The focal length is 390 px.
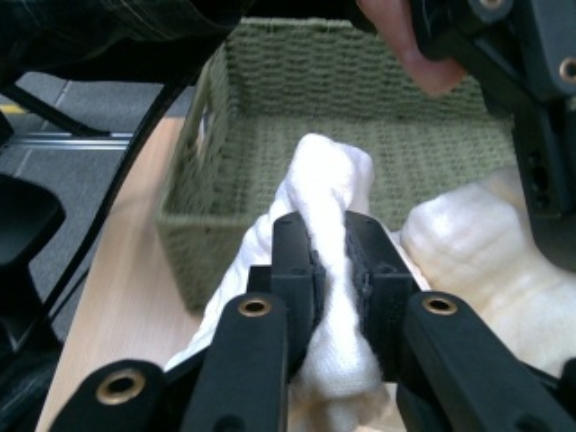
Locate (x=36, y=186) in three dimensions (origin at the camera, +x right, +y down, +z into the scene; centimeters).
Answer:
(-23.4, -2.8, 36.3)

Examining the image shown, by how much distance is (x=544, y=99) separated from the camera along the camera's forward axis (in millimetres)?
100

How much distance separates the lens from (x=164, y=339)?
0.987 feet

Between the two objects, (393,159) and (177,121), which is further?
(177,121)

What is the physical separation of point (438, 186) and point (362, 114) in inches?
4.87

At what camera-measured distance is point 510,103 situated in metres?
0.11

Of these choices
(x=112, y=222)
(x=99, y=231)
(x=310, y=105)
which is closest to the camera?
(x=112, y=222)

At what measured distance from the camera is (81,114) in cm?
148.9

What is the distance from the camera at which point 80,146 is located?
137.3 centimetres

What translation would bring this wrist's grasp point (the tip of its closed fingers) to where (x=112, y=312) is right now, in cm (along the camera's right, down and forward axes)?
(-15.0, 7.1, 20.1)

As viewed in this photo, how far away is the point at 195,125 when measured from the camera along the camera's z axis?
29.5 centimetres

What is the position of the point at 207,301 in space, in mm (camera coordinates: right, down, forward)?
(-61, 65, 297)

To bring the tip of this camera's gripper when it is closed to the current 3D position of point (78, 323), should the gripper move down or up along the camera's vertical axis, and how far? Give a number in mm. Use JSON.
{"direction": "down", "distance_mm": 78}

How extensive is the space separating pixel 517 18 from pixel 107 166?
4.616ft

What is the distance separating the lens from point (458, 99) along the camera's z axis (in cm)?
44.8

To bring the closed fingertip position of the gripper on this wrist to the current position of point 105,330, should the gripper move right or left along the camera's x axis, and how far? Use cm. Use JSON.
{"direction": "left", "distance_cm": 15.1}

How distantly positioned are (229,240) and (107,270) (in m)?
0.16

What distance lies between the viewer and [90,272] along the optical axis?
1.097 feet

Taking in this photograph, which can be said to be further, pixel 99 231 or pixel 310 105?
pixel 310 105

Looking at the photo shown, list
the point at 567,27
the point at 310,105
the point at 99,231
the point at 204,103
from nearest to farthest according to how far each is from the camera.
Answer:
the point at 567,27
the point at 204,103
the point at 99,231
the point at 310,105

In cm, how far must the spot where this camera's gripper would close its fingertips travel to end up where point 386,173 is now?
32.3

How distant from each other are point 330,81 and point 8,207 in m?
0.34

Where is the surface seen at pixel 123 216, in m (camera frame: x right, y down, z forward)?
(-0.157, 0.001, 0.373)

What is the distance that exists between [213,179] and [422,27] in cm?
29.9

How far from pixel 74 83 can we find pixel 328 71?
5.126 feet

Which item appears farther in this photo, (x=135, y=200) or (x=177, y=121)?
(x=177, y=121)

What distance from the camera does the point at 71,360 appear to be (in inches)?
11.34
